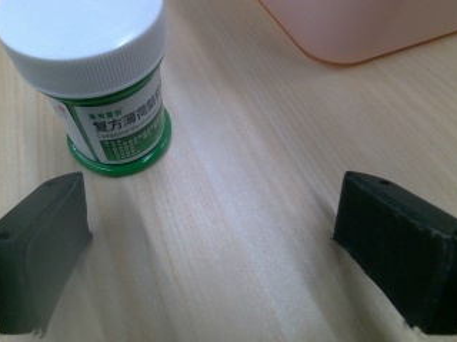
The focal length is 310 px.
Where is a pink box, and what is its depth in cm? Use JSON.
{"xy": [344, 32], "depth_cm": 12.1}
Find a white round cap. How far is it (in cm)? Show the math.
Pixel: (84, 46)
Endpoints: (6, 49), (164, 49)
Span in the image = 164 - 6 = 158 px
True span ~ 3.5 cm
Distance from the camera = focal length * true span / span in the image = 310 * 3.5 / 158 = 6.9 cm
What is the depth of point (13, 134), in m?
0.12
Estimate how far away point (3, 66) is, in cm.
14.1
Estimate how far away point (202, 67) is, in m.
0.14
